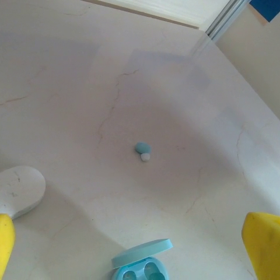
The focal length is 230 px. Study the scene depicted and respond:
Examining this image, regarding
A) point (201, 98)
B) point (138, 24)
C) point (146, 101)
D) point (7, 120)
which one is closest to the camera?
point (7, 120)

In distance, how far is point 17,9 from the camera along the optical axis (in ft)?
1.216

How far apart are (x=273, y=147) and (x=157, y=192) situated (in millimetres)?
368

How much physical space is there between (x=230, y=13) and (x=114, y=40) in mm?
499

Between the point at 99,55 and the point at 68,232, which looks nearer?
the point at 68,232

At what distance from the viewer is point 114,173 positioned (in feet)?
0.923

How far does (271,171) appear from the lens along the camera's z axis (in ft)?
1.541

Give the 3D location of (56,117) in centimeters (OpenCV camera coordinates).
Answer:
(-10.7, -2.9, 28.5)

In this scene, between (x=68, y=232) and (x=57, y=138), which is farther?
(x=57, y=138)

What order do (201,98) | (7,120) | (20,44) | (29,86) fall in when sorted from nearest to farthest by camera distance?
(7,120) < (29,86) < (20,44) < (201,98)

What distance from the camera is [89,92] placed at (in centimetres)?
34.1

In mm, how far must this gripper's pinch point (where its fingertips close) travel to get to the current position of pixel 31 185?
140

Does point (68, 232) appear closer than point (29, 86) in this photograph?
Yes

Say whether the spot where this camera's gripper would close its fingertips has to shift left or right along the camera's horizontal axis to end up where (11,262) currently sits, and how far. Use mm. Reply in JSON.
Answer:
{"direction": "left", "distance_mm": 101}

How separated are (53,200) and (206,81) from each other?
1.524 feet

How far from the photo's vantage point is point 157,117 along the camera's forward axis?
1.269ft

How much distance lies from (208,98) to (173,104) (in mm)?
125

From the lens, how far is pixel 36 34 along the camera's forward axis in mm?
359

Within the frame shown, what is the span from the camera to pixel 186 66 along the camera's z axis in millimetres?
560

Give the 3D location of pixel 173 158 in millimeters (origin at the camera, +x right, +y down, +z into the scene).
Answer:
(50, 28, 351)

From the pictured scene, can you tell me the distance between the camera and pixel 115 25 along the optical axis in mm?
507

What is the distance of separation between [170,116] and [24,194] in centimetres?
28.1

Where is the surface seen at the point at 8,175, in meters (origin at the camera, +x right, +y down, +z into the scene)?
(-0.115, 0.031, 0.193)

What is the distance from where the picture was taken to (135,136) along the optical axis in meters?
0.337

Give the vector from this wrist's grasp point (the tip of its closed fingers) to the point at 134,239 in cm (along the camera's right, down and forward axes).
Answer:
(-0.1, 7.2, 15.3)

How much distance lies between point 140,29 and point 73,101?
33.2cm

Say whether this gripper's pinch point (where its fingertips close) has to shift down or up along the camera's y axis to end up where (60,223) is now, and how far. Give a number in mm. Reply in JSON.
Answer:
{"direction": "down", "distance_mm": 47}
